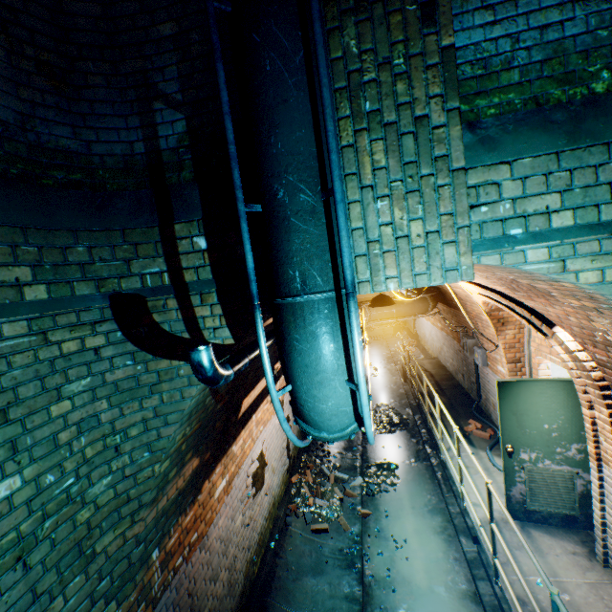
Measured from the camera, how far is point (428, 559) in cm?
507

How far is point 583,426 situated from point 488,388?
126 inches

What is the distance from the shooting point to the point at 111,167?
7.36 feet

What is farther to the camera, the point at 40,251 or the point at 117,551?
the point at 117,551

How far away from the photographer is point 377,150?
1.92m

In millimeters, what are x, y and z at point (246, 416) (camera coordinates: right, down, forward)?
(-897, 1658, 4594)

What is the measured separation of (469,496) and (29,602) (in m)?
5.55

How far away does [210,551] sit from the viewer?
11.2 feet

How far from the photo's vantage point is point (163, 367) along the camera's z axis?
242 centimetres

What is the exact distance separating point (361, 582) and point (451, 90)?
6276 mm

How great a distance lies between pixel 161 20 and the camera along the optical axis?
217 cm

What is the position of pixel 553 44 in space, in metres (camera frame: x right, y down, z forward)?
(1.45, -1.54, 1.80)

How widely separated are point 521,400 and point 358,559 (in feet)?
12.2

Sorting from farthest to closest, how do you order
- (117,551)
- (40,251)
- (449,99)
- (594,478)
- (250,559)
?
(250,559)
(594,478)
(117,551)
(40,251)
(449,99)

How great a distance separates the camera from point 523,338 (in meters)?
5.38

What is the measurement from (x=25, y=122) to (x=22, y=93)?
19 centimetres

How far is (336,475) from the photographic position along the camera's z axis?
7.08m

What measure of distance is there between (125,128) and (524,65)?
2.68 metres

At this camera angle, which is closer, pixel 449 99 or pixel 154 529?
pixel 449 99

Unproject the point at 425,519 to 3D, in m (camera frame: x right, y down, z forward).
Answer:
(2.28, 4.09, 5.86)

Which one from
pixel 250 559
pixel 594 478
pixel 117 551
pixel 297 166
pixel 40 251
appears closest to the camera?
pixel 297 166

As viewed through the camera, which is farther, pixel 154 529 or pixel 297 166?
pixel 154 529

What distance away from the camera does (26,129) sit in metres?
1.94
